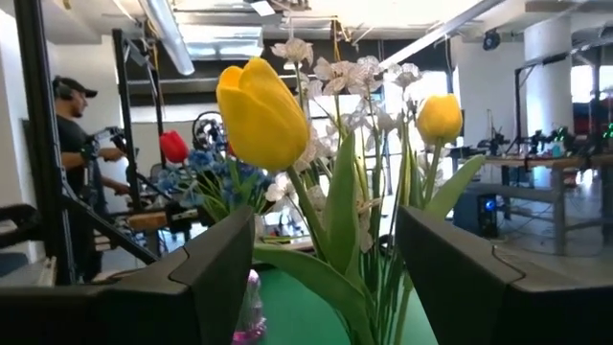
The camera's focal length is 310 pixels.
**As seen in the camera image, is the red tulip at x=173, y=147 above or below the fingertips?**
above

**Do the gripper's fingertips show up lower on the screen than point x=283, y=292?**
no

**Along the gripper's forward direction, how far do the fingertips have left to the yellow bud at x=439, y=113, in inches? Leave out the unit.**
5.5

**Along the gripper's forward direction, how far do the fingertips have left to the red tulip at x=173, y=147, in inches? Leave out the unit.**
13.3

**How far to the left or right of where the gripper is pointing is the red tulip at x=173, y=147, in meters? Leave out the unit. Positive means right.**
-0.203

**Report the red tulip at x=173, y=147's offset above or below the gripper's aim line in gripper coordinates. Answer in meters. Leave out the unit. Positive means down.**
0.073

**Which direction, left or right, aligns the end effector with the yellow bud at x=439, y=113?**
right

